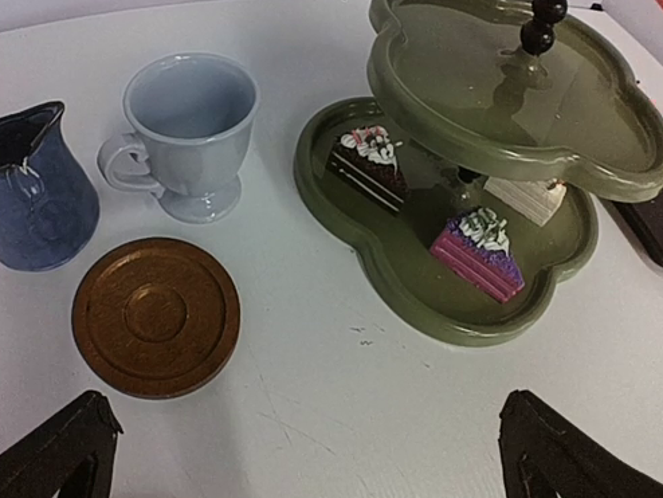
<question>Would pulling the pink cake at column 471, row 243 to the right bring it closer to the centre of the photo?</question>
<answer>no</answer>
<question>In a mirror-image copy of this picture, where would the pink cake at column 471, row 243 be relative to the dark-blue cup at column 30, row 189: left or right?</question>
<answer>left</answer>
